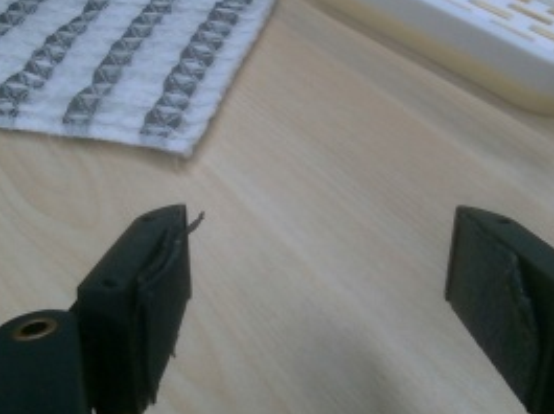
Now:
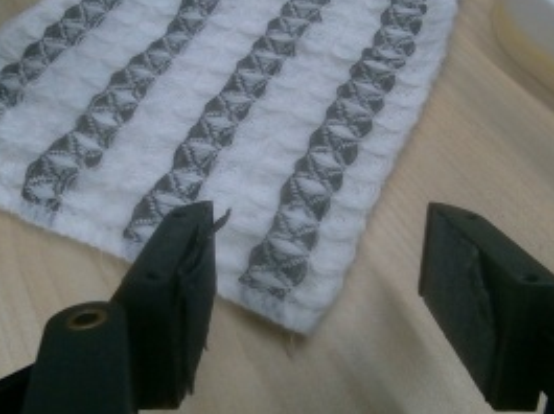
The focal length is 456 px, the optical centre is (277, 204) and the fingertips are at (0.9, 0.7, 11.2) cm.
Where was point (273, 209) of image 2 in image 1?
[160, 94]
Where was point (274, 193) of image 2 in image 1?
[160, 86]
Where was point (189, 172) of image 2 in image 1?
[103, 83]
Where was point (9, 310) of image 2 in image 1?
out of view
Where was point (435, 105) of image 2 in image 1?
[268, 30]
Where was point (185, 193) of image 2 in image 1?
[100, 93]
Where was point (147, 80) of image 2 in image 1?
[71, 38]
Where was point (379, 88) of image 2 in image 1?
[228, 24]
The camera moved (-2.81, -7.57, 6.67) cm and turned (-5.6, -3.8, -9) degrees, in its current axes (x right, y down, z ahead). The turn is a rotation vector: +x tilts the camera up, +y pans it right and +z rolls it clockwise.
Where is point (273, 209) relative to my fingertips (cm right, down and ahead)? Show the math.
Match in image 1: (160, 94)
Lens distortion: small
With the camera's turn undone = (160, 94) rotated by (5.6, 3.8, 9) degrees = (211, 32)
Parallax in y = 32 - 209 = -177 px
Pixels from centre = 32 - 204 = -172 px
Depth = (focal length * move down - pixels from centre * move ahead) / parallax = (456 * (-7.57) - (-172) * 6.67) / (-177) = (-3451.92 - (-1147.24)) / (-177) = -2304.68 / (-177) = 13.0 cm
Right of the camera = (x - centre x) * depth / focal length = (273 - 277) * 13.0 / 456 = -0.1 cm
Down from the camera = (y - centre y) * depth / focal length = (209 - 204) * 13.0 / 456 = 0.1 cm
From the fingertips = (right, down, depth) - fingertips = (-0.1, 0.1, 13.0) - (0.9, 0.7, 11.2) = (-1.0, -0.6, 1.8) cm
If I closed now, would that point be between the fingertips? no
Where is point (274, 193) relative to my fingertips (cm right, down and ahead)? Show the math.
Match in image 1: (160, 86)
Lens distortion: small
With the camera's turn undone = (160, 86) rotated by (5.6, 3.8, 9) degrees = (212, 24)
Parallax in y = 24 - 193 = -169 px
Pixels from centre = 24 - 204 = -180 px
Depth = (focal length * move down - pixels from centre * move ahead) / parallax = (456 * (-7.57) - (-180) * 6.67) / (-169) = (-3451.92 - (-1200.6)) / (-169) = -2251.32 / (-169) = 13.3 cm
Right of the camera = (x - centre x) * depth / focal length = (274 - 277) * 13.3 / 456 = -0.1 cm
Down from the camera = (y - centre y) * depth / focal length = (193 - 204) * 13.3 / 456 = -0.3 cm
From the fingertips = (right, down, depth) - fingertips = (-0.1, -0.3, 13.3) - (0.9, 0.7, 11.2) = (-1.0, -1.0, 2.1) cm
If I closed now, would that point be between the fingertips? no
